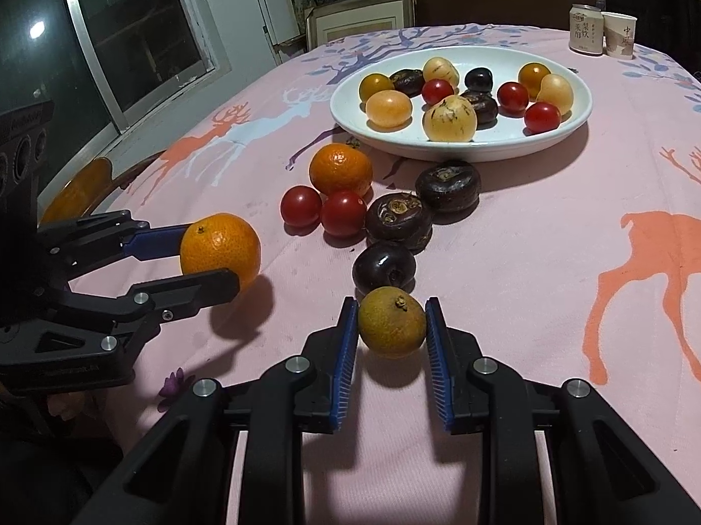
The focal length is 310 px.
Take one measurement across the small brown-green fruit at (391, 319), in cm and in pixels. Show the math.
Physical span ≈ 2.8 cm
Endpoints: (391, 286), (391, 359)
Span in pixels = 359 − 286 = 73 px
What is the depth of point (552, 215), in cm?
18.0
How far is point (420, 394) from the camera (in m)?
0.12
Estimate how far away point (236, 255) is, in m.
0.14
